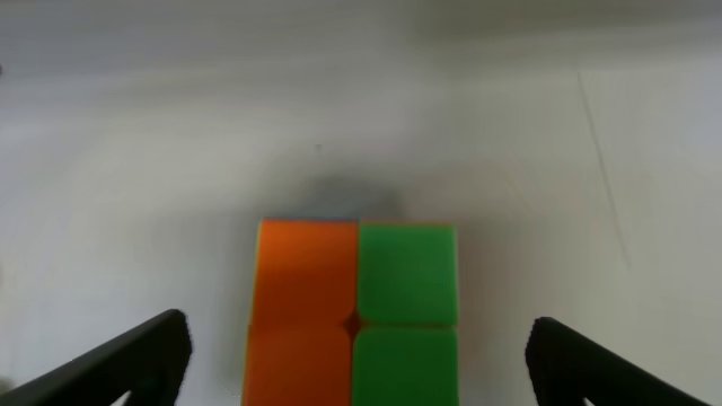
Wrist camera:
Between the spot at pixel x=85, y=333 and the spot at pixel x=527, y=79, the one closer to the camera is the spot at pixel x=85, y=333.
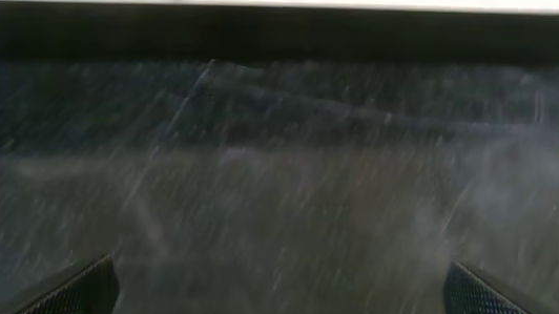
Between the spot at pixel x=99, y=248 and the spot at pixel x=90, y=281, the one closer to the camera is the spot at pixel x=90, y=281.
